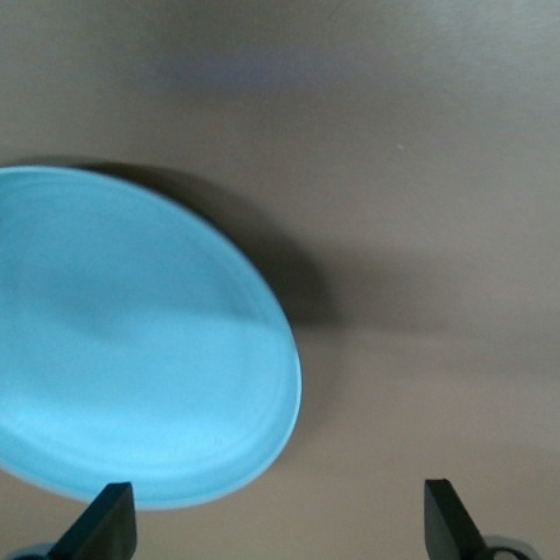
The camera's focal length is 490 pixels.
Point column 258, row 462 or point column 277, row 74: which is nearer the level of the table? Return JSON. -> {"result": "point column 277, row 74"}
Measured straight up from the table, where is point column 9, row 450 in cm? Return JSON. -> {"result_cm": 1.8}
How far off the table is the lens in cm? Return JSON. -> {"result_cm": 20.7}
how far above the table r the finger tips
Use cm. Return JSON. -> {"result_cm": 9.8}
